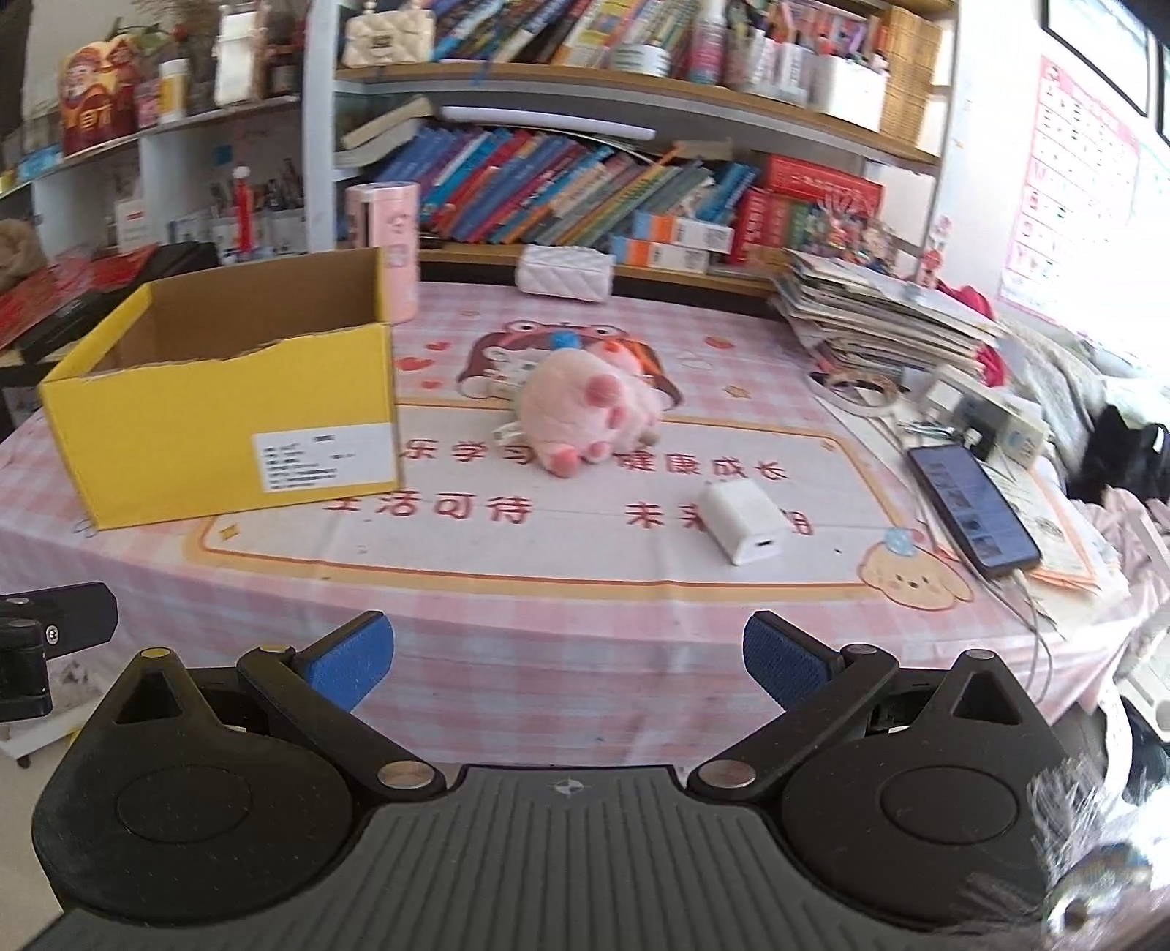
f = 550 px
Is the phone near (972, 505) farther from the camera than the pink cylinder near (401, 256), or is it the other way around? The pink cylinder lies farther out.
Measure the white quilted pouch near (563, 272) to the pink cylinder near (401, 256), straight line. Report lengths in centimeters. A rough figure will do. That's roughly 22 centimeters.
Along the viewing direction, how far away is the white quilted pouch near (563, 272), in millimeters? Close to 672 millimeters.
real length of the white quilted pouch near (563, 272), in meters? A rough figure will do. About 0.13 meters, I think.
